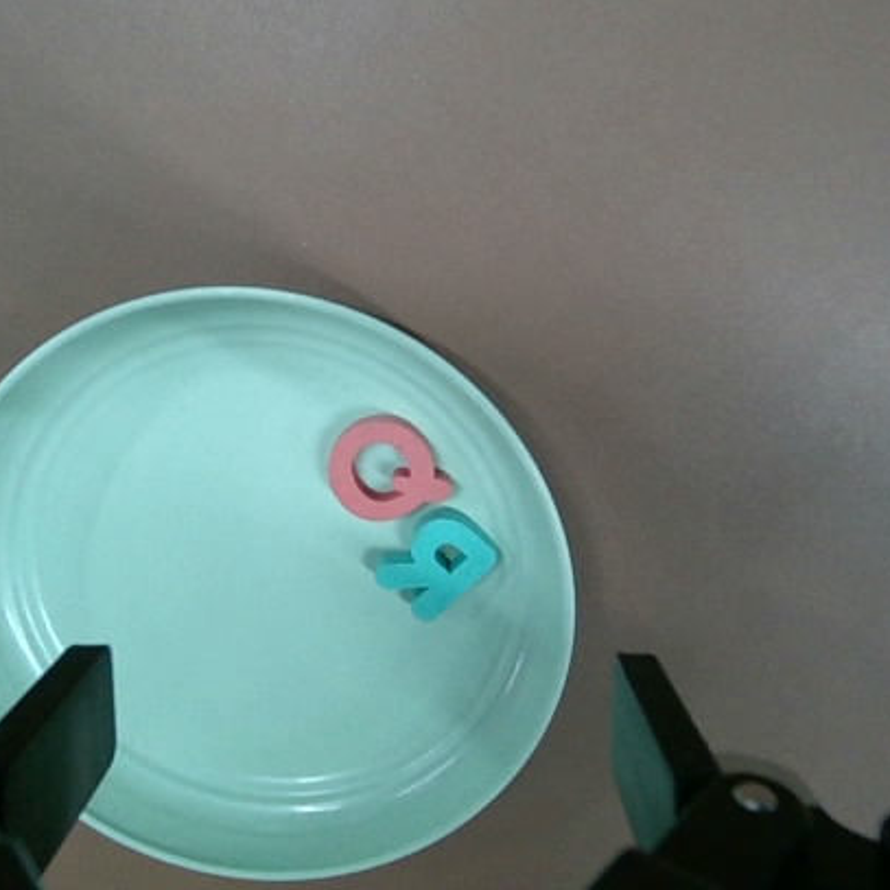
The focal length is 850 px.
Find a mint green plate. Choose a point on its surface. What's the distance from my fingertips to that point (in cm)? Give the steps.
Where the fingertips would meet: pixel (364, 695), depth ≈ 16.4 cm
Mint green plate: pixel (136, 501), depth ≈ 27.7 cm
Forward = object depth - fingertip depth = 27.7 - 16.4 = 11.3 cm
Right of the fingertips ≈ -8.2 cm
Down from the fingertips ≈ -2.1 cm
Straight-line distance = sqrt(forward^2 + right^2 + down^2) = sqrt(11.3^2 + (-8.2)^2 + (-2.1)^2) = 14.1 cm
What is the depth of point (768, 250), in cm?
25.1
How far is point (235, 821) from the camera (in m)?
0.29
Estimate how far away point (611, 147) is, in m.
0.25
